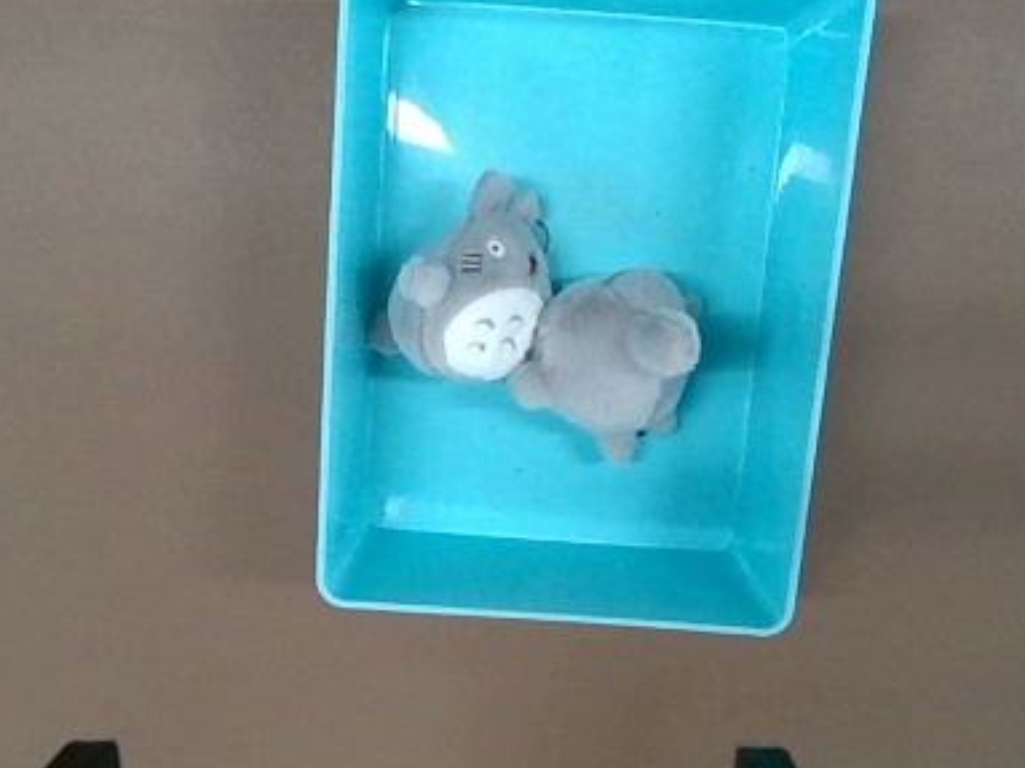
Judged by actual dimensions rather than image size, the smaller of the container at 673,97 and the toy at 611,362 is the toy.
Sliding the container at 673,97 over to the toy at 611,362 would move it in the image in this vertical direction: down.
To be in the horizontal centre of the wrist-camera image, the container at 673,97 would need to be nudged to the left.
